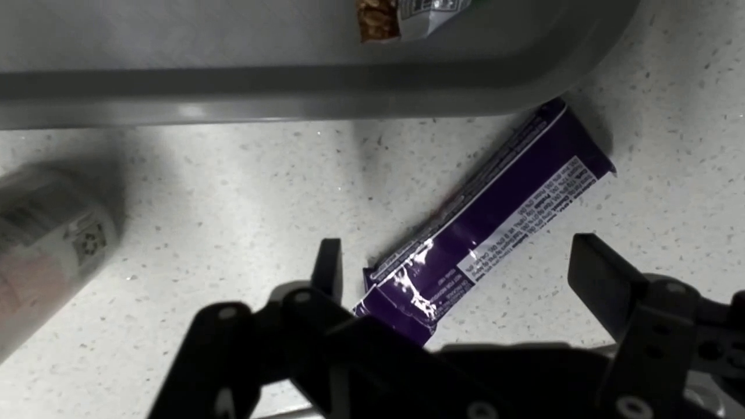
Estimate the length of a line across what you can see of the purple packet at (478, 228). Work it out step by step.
Physical size ≈ 3.5 cm
Edges: (451, 198), (504, 257)
Apparent size = √((504 - 451)² + (257 - 198)²) = 79 px
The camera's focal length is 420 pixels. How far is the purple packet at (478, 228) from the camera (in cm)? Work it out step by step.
Depth = focal length · physical size / apparent size = 420 · 3.5 / 79 = 18.6 cm
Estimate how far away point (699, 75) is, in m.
0.189
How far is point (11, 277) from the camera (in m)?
0.137
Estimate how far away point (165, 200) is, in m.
0.197
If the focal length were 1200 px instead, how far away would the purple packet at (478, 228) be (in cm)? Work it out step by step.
Depth = focal length · physical size / apparent size = 1200 · 3.5 / 79 = 53.2 cm
